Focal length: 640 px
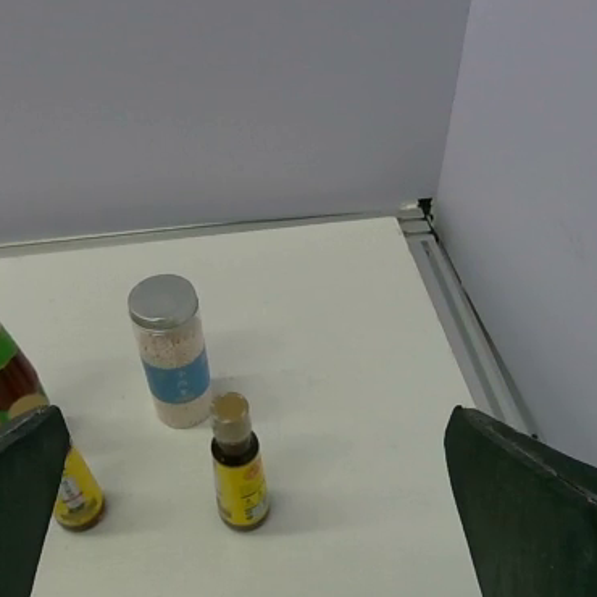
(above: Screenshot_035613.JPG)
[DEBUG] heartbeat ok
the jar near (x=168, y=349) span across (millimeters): 56
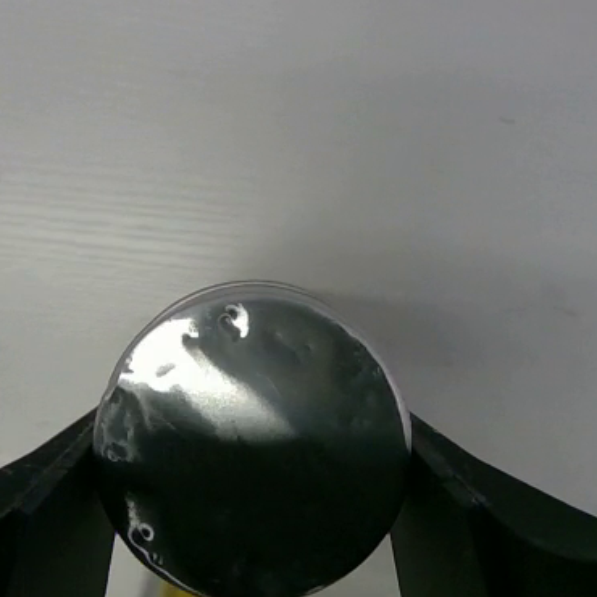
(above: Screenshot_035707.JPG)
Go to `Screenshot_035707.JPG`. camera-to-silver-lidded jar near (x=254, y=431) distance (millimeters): 108
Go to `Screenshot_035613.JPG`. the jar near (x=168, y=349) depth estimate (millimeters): 538
